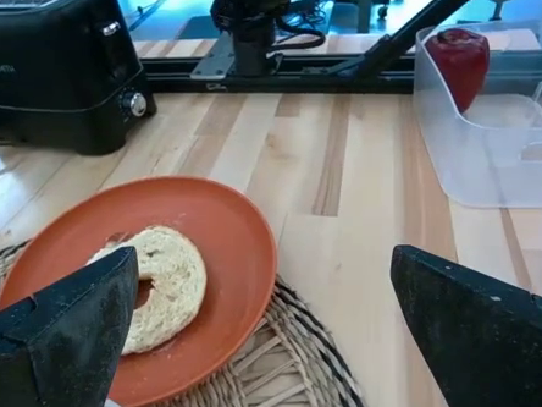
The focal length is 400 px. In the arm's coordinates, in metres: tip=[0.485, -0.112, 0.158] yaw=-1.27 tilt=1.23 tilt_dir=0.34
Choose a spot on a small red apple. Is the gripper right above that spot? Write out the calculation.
Small red apple: at (458, 62)
Spot straight below the gripper: below the picture
Error right in the picture ~ 0.198 m
Error up in the picture ~ 0.295 m
Picture right, in the arm's axes = (cos(yaw), sin(yaw)) = (cos(-1.27), sin(-1.27)) = (0.296, -0.955)
Picture up, in the arm's axes = (-sin(yaw), cos(yaw)) = (0.955, 0.296)
Move = error right * picture right + error up * picture up = 0.198 * (0.296, -0.955) + 0.295 * (0.955, 0.296) = (0.340, -0.102) m
Target = tip + move = (0.485, -0.112) + (0.340, -0.102) = (0.825, -0.214) m
Distance to move = sqrt(0.340**2 + (-0.102)**2) = 0.355 m
Lined up (within 0.02 m)? 0.355 >= 0.02, so no
